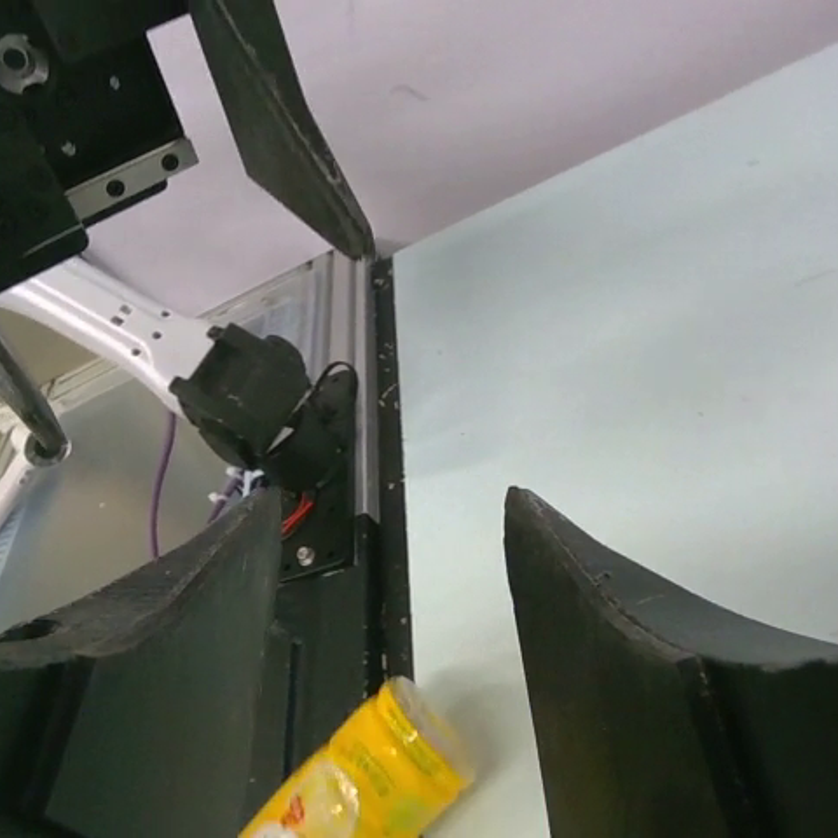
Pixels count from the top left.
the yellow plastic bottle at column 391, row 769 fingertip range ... 24.6 cm
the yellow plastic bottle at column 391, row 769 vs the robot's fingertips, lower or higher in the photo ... lower
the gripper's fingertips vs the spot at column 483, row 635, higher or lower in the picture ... higher
